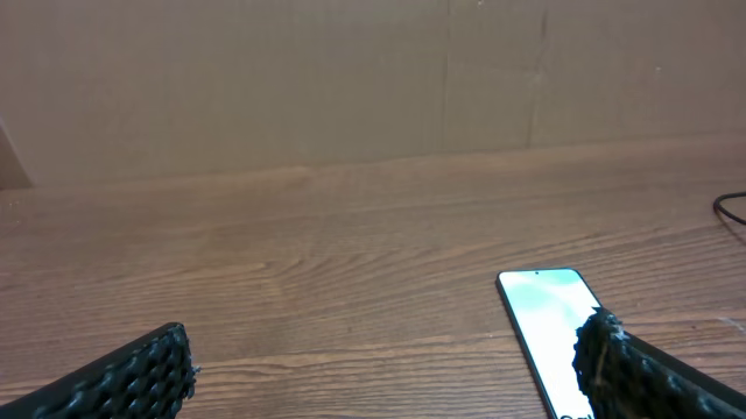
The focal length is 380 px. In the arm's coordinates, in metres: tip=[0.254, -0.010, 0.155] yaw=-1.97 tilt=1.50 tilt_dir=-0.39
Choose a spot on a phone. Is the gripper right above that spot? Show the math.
Phone: at (550, 300)
Spot straight below the gripper: below the picture
Offset right in the picture ≈ 0.144 m
Offset up in the picture ≈ 0.173 m
Picture right, in the arm's axes = (cos(yaw), sin(yaw)) = (cos(-1.97), sin(-1.97)) = (-0.389, -0.921)
Picture up, in the arm's axes = (-sin(yaw), cos(yaw)) = (0.921, -0.389)
Move = offset right × picture right + offset up × picture up = 0.144 × (-0.389, -0.921) + 0.173 × (0.921, -0.389) = (0.103, -0.200) m
Target = tip + move = (0.254, -0.010) + (0.103, -0.200) = (0.357, -0.210) m
Distance to move = √(0.103² + (-0.200)²) = 0.225 m
Lined up (within 0.02 m)? 0.225 ≥ 0.02, so no
